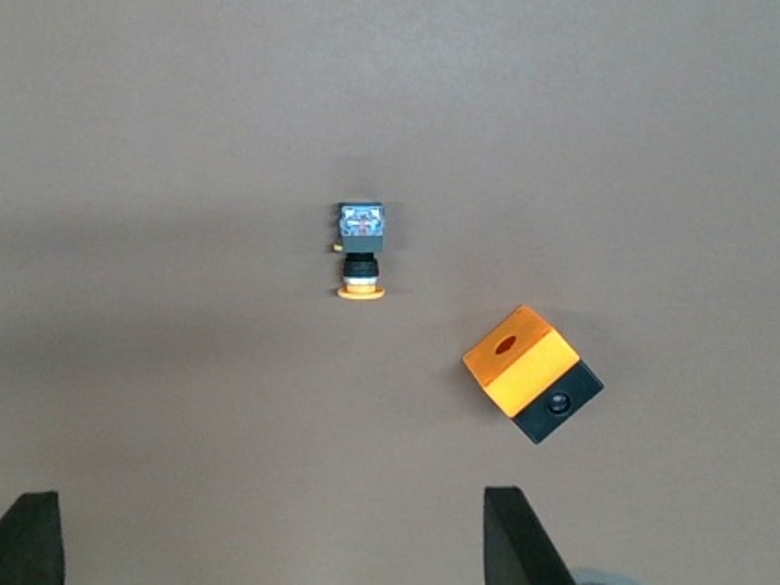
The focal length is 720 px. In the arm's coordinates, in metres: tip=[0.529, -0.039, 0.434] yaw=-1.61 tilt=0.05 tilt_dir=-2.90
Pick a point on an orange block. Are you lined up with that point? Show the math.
Orange block: at (524, 353)
Where the gripper would land: (295, 229)
Gap right in the picture: about 0.174 m
Gap up in the picture: about -0.089 m
Picture right, in the arm's axes = (cos(yaw), sin(yaw)) = (cos(-1.61), sin(-1.61)) = (-0.039, -0.999)
Picture up, in the arm's axes = (-sin(yaw), cos(yaw)) = (0.999, -0.039)
Move = gap right * picture right + gap up * picture up = 0.174 * (-0.039, -0.999) + (-0.089) * (0.999, -0.039) = (-0.096, -0.170) m
Goal = tip + move = (0.529, -0.039) + (-0.096, -0.170) = (0.433, -0.209) m
Length of the move = sqrt((-0.096)^2 + (-0.170)^2) = 0.195 m
Lined up (within 0.02 m)? 0.195 >= 0.02, so no
